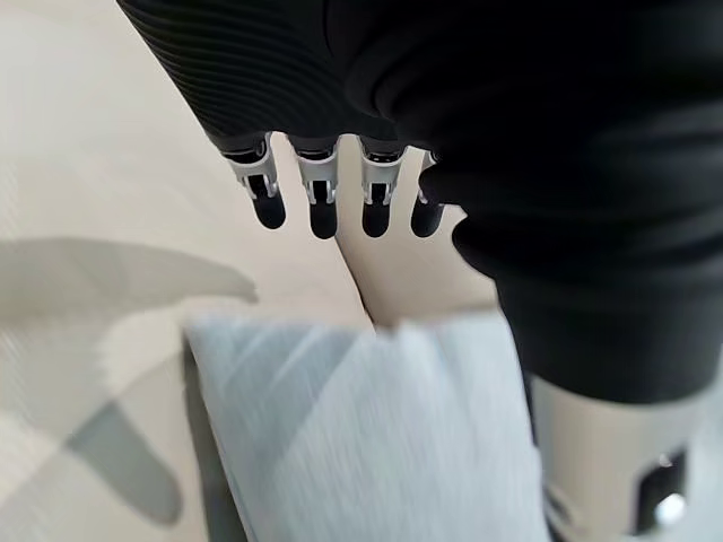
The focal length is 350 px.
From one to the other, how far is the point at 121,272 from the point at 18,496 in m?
0.103

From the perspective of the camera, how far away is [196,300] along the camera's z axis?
0.206 metres

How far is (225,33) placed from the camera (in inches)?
2.60

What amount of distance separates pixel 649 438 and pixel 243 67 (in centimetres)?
10.5

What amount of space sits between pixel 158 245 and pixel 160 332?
58 mm

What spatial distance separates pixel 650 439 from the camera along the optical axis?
0.061 metres

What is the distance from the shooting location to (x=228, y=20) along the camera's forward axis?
0.064 m

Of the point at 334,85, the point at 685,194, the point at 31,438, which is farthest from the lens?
the point at 31,438

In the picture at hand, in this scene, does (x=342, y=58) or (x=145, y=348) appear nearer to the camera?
(x=342, y=58)

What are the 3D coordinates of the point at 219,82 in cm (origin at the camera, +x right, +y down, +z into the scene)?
(-3.4, -4.7, 8.0)

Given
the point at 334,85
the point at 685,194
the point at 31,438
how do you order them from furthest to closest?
the point at 31,438 → the point at 334,85 → the point at 685,194

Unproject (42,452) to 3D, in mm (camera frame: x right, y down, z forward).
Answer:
(-130, 64, 140)

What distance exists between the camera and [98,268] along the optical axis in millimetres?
178

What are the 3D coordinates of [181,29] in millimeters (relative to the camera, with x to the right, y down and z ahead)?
(-36, -50, 68)

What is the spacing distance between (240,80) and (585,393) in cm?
9.3

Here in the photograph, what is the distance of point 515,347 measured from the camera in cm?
7.2

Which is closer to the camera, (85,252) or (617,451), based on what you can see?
(617,451)

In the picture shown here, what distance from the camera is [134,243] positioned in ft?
0.653

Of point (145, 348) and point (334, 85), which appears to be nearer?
point (334, 85)

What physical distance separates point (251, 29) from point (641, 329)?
8.3cm

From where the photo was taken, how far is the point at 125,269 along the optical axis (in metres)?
0.188

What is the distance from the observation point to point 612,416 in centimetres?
6.1

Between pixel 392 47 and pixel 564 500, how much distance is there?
8.6cm
